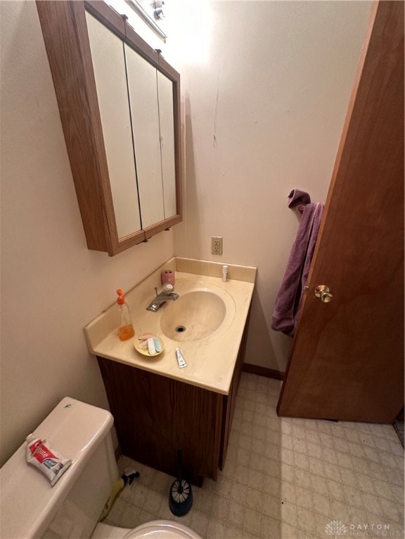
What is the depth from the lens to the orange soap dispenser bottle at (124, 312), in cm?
84.9
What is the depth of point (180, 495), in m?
0.933
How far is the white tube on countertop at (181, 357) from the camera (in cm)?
76.1
